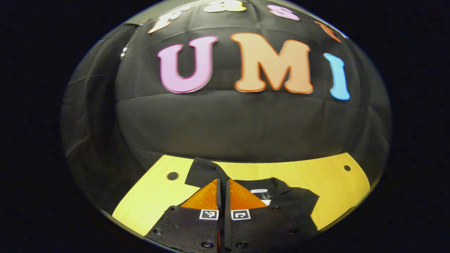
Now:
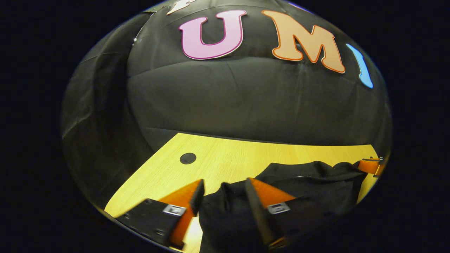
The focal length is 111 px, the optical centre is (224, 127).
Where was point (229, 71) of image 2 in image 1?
[199, 106]
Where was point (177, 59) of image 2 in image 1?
[158, 90]
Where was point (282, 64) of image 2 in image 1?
[245, 96]
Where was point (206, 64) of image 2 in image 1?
[181, 98]
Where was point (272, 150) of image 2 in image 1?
[238, 169]
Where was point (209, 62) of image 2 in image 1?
[183, 96]
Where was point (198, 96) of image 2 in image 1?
[177, 126]
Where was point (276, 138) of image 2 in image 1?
[245, 157]
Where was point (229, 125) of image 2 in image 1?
[203, 149]
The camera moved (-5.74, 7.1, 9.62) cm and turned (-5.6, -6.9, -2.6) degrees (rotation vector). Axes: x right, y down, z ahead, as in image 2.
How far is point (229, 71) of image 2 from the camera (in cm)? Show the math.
Match in image 1: (199, 106)
Lens distortion: too large to triangulate
Depth by eye ≈ 33.4 cm
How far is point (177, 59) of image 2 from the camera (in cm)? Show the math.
Match in image 1: (158, 90)
Lens distortion: too large to triangulate
Depth by eye ≈ 35.2 cm
